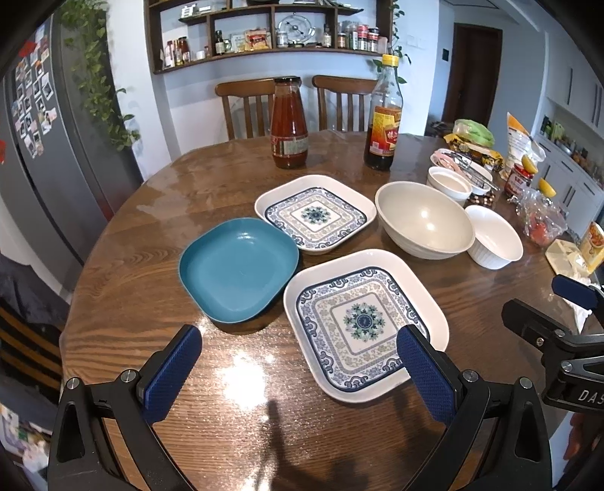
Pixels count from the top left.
So how far away from us is the large patterned plate at (364, 323) in this picture? (in millimeters)

222 mm

please estimate depth for the small patterned plate at (315, 215)
(in millimeters)

335 mm

How far is the vinegar bottle at (383, 115) from me, looking through this camera? (in millimeters)

348 mm

the camera and pixel (183, 124) more than 800 mm apart?

yes

When you look at this photo, can you tell me which of the two, pixel (338, 356) or the teal plate at (238, 268), is positioned farther away from the camera that took it?

the teal plate at (238, 268)

I want to know how far the sauce bottle at (289, 123) is from the camera. (in millimeters)

372 mm

Of pixel (341, 274) and pixel (366, 84), which lies nearer to the camera?

pixel (341, 274)

Pixel (247, 398) vs pixel (266, 96): is the first one nearer the camera?

yes

